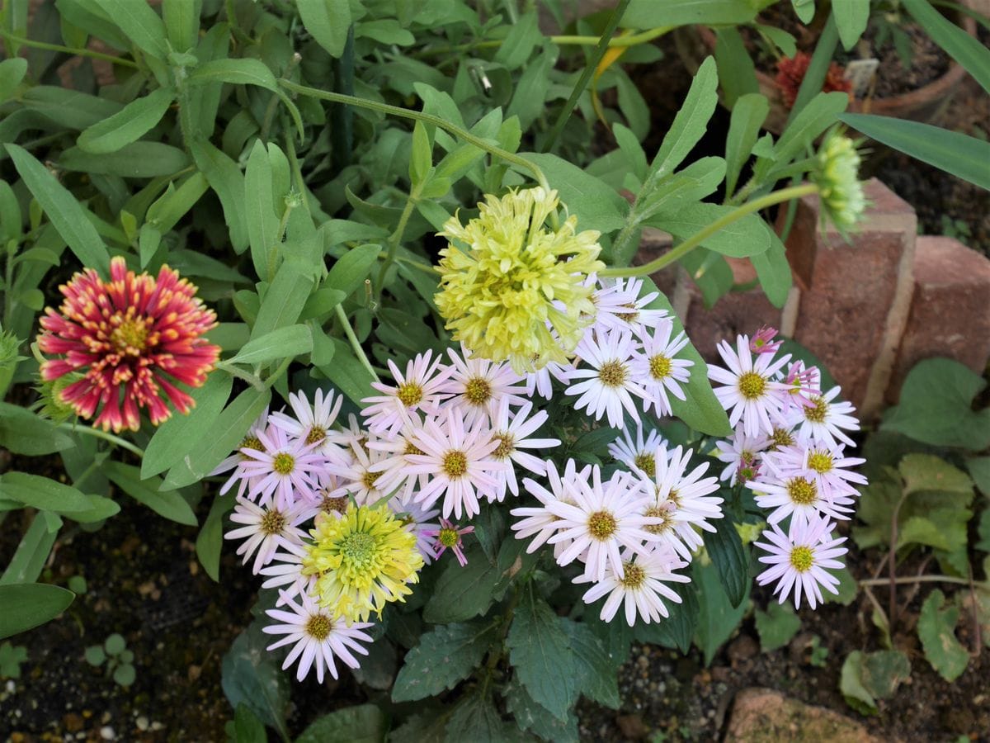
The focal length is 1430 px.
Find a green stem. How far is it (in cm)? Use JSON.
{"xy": [426, 120], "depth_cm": 49.0}
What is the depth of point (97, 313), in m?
0.389
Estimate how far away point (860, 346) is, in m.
0.699
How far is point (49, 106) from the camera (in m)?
0.542
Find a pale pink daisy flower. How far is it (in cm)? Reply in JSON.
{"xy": [602, 522], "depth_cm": 46.6}
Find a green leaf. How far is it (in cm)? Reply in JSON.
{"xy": [697, 385], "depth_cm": 49.5}
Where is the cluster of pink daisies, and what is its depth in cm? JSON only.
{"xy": [788, 461], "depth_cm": 49.6}
